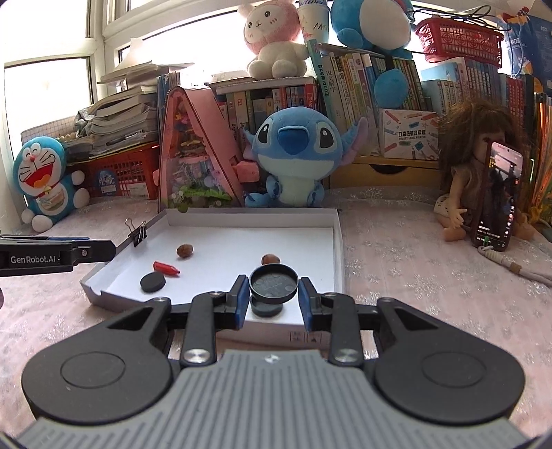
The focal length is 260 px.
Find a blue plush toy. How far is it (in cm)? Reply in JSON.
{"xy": [297, 145], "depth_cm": 36.7}
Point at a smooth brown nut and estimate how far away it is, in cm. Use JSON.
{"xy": [185, 251], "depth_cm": 34.0}
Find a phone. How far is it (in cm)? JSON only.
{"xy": [493, 220], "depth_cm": 28.7}
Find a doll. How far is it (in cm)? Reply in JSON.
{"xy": [476, 123], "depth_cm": 28.4}
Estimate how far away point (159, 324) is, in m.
0.070
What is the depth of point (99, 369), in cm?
4.3
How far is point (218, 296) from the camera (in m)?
0.099
